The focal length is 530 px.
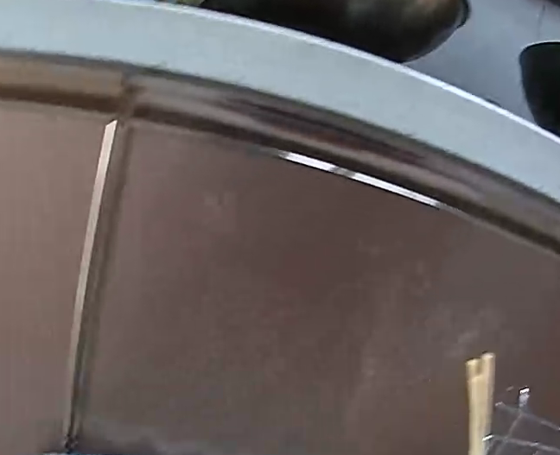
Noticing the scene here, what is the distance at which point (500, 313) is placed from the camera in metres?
0.386

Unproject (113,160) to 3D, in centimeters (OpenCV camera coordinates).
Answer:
(-11.0, -4.9, 34.7)

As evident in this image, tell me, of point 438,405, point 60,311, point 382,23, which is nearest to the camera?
point 60,311

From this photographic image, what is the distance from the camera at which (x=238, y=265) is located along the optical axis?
36.7 cm

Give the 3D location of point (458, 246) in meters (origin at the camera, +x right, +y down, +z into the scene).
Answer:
(0.129, 0.009, 0.372)

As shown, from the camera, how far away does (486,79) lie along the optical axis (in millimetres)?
922

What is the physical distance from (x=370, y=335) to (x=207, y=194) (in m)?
0.155

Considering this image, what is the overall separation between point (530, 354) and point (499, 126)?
18.4cm

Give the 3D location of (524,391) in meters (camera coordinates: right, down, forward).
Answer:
(0.211, 0.125, 0.401)

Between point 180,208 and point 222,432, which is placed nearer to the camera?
point 180,208

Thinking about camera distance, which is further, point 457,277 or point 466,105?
point 457,277

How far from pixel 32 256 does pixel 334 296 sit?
22.0cm

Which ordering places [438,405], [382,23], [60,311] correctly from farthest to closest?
[382,23] > [438,405] > [60,311]

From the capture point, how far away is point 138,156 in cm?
34.7

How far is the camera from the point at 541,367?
1.306ft

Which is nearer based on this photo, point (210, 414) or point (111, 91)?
point (111, 91)

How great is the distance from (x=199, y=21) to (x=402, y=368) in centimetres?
28.8

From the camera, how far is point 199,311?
372 millimetres

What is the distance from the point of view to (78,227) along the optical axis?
354mm

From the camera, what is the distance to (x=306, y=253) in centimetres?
36.8

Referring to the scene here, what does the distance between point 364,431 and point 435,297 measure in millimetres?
124

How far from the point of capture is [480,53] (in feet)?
2.992

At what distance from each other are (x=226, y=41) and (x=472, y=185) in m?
0.191
